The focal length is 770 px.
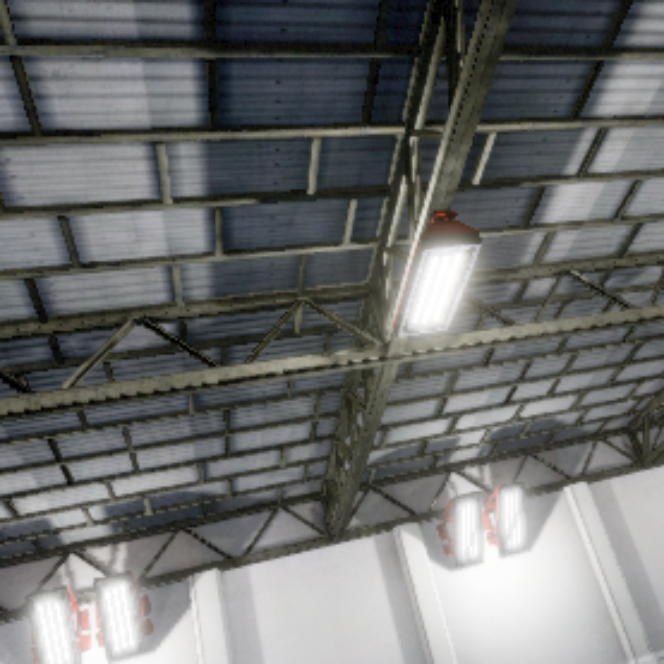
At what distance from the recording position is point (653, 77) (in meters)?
7.88

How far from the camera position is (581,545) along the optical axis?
16366 mm

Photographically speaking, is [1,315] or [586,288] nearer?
[1,315]

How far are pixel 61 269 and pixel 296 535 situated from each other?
9.06m

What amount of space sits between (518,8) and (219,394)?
7.30m

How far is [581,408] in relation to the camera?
16.0 m

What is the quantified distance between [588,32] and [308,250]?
4.01 meters

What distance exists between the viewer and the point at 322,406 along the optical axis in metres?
13.2

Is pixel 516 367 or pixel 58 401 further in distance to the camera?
pixel 516 367

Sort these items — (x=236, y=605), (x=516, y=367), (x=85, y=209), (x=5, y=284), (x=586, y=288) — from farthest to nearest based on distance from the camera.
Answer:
1. (x=236, y=605)
2. (x=516, y=367)
3. (x=586, y=288)
4. (x=5, y=284)
5. (x=85, y=209)

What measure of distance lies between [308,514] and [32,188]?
1027cm

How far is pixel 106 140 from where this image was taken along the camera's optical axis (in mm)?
7398

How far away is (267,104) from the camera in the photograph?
741cm

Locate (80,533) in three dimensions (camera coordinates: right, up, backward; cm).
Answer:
(-441, -370, -1555)

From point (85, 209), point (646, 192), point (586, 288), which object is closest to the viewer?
point (85, 209)

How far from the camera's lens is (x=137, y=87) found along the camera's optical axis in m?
7.04

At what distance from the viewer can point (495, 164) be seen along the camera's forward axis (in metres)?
8.67

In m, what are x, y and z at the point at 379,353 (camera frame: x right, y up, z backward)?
(0.66, -0.26, -9.70)

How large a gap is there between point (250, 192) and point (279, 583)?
9654 mm

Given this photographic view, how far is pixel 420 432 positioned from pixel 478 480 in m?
2.78

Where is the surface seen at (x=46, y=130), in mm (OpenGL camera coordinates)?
(-2350, 1744, -7304)

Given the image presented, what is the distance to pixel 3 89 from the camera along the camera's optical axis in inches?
271

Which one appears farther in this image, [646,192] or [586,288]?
[586,288]
